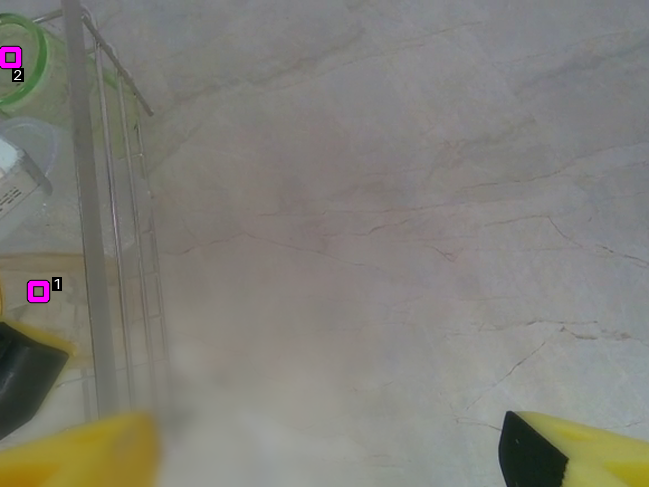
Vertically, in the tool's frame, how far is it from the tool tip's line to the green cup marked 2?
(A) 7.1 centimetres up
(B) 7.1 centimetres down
A
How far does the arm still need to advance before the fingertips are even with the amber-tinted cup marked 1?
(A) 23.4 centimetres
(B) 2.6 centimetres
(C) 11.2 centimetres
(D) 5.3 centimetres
A
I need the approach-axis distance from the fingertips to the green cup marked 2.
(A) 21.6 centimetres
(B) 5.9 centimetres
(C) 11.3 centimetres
A
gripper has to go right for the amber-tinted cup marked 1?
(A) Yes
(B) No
B
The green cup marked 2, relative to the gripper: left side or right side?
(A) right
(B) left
B
